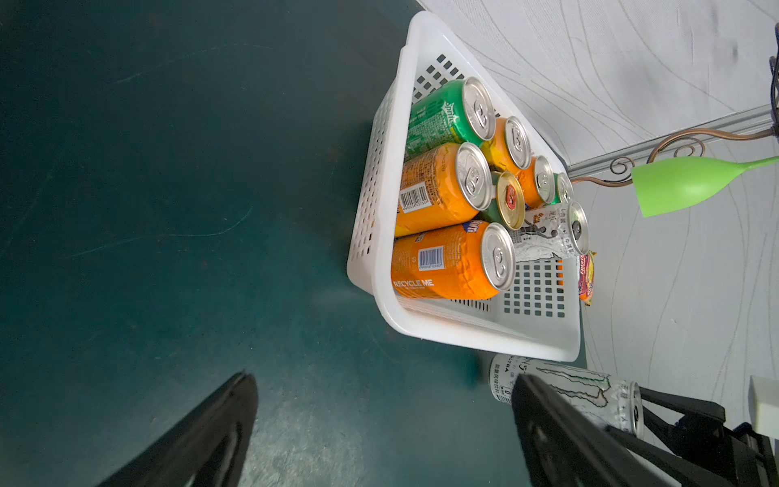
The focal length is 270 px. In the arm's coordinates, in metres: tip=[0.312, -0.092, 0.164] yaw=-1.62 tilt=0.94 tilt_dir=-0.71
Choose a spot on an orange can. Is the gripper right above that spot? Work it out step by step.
Orange can: at (452, 262)
Where the gripper would land: (258, 342)
Gap right in the picture ~ 0.118 m
Gap up in the picture ~ 0.058 m
Picture right, in the arm's axes = (cos(yaw), sin(yaw)) = (cos(-1.62), sin(-1.62)) = (-0.049, -0.999)
Picture up, in the arm's axes = (-sin(yaw), cos(yaw)) = (0.999, -0.049)
Move = gap right * picture right + gap up * picture up = 0.118 * (-0.049, -0.999) + 0.058 * (0.999, -0.049) = (0.052, -0.121) m
New position = tip + move = (0.312, -0.092) + (0.052, -0.121) = (0.364, -0.213) m
Distance to move = sqrt(0.052**2 + (-0.121)**2) = 0.132 m
Lined up (within 0.02 m)? 0.132 >= 0.02, so no
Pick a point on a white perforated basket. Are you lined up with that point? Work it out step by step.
White perforated basket: at (526, 322)
Where the gripper would land: (258, 342)
Gap right in the picture ~ 0.345 m
Gap up in the picture ~ 0.001 m
Picture right, in the arm's axes = (cos(yaw), sin(yaw)) = (cos(-1.62), sin(-1.62)) = (-0.049, -0.999)
Picture up, in the arm's axes = (-sin(yaw), cos(yaw)) = (0.999, -0.049)
Move = gap right * picture right + gap up * picture up = 0.345 * (-0.049, -0.999) + 0.001 * (0.999, -0.049) = (-0.016, -0.345) m
New position = tip + move = (0.312, -0.092) + (-0.016, -0.345) = (0.296, -0.437) m
Distance to move = sqrt((-0.016)**2 + (-0.345)**2) = 0.345 m
Lined up (within 0.02 m)? 0.345 >= 0.02, so no
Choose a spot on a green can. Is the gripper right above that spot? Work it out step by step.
Green can: at (452, 115)
Where the gripper would land: (258, 342)
Gap right in the picture ~ 0.110 m
Gap up in the picture ~ 0.173 m
Picture right, in the arm's axes = (cos(yaw), sin(yaw)) = (cos(-1.62), sin(-1.62)) = (-0.049, -0.999)
Picture up, in the arm's axes = (-sin(yaw), cos(yaw)) = (0.999, -0.049)
Move = gap right * picture right + gap up * picture up = 0.110 * (-0.049, -0.999) + 0.173 * (0.999, -0.049) = (0.167, -0.118) m
New position = tip + move = (0.312, -0.092) + (0.167, -0.118) = (0.479, -0.210) m
Distance to move = sqrt(0.167**2 + (-0.118)**2) = 0.204 m
Lined up (within 0.02 m)? 0.204 >= 0.02, so no
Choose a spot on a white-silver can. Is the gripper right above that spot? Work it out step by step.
White-silver can: at (604, 396)
Where the gripper would land: (258, 342)
Gap right in the picture ~ 0.288 m
Gap up in the picture ~ -0.059 m
Picture right, in the arm's axes = (cos(yaw), sin(yaw)) = (cos(-1.62), sin(-1.62)) = (-0.049, -0.999)
Picture up, in the arm's axes = (-sin(yaw), cos(yaw)) = (0.999, -0.049)
Move = gap right * picture right + gap up * picture up = 0.288 * (-0.049, -0.999) + (-0.059) * (0.999, -0.049) = (-0.073, -0.285) m
New position = tip + move = (0.312, -0.092) + (-0.073, -0.285) = (0.239, -0.377) m
Distance to move = sqrt((-0.073)**2 + (-0.285)**2) = 0.294 m
Lined up (within 0.02 m)? 0.294 >= 0.02, so no
